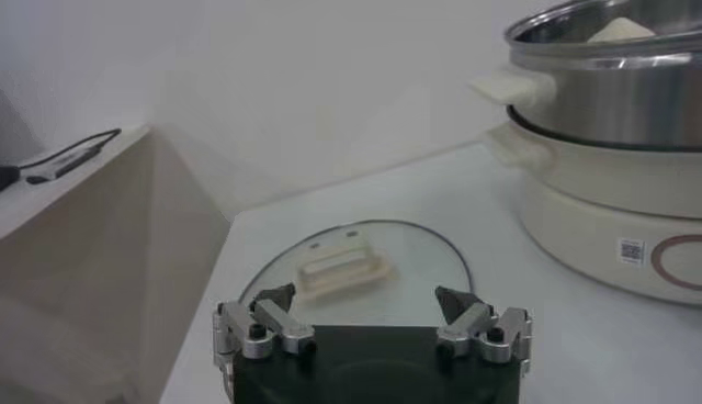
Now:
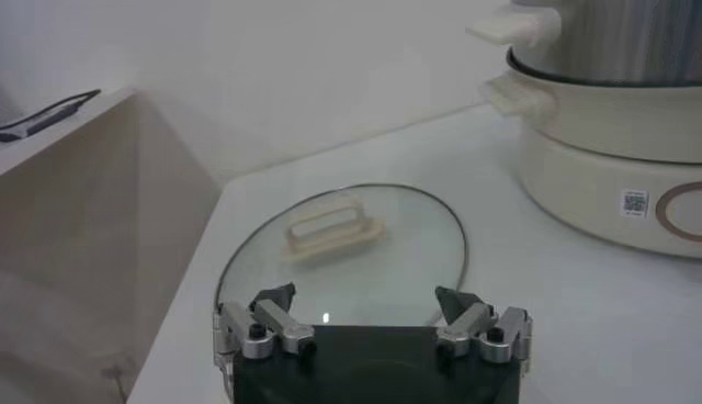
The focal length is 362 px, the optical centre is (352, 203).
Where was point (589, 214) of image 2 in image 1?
[589, 259]
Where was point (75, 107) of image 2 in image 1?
[97, 148]
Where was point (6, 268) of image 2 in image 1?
[17, 297]
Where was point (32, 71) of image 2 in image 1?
[55, 111]
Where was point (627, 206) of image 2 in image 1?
[624, 253]
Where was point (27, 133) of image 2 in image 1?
[55, 176]
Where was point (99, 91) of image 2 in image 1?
[119, 131]
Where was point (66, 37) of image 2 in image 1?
[89, 80]
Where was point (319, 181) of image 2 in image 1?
[327, 216]
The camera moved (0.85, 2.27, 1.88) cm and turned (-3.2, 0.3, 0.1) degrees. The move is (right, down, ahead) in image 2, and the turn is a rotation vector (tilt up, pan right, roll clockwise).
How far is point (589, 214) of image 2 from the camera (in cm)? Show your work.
In image 1: (589, 259)
Lens distortion: small
With the camera's turn undone = (589, 259) rotated by (3.2, -0.3, -0.1) degrees = (585, 238)
Disparity in y = 238 - 214 = 24 px
Pixels from centre = 238 - 203 = 35 px
Depth = (focal length * move down - pixels from centre * move ahead) / disparity = (362 * 2.27 - 35 * 1.88) / 24 = (821.74 - 65.8) / 24 = 755.94 / 24 = 31.5 cm
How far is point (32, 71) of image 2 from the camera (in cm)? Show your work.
In image 1: (55, 111)
Lens distortion: small
With the camera's turn undone = (55, 111) rotated by (3.2, -0.3, -0.1) degrees = (47, 89)
Disparity in y = 89 - 71 = 18 px
Pixels from centre = 89 - 203 = -114 px
Depth = (focal length * move down - pixels from centre * move ahead) / disparity = (362 * 2.27 - (-114) * 1.88) / 18 = (821.74 - (-214.32)) / 18 = 1036.06 / 18 = 57.6 cm
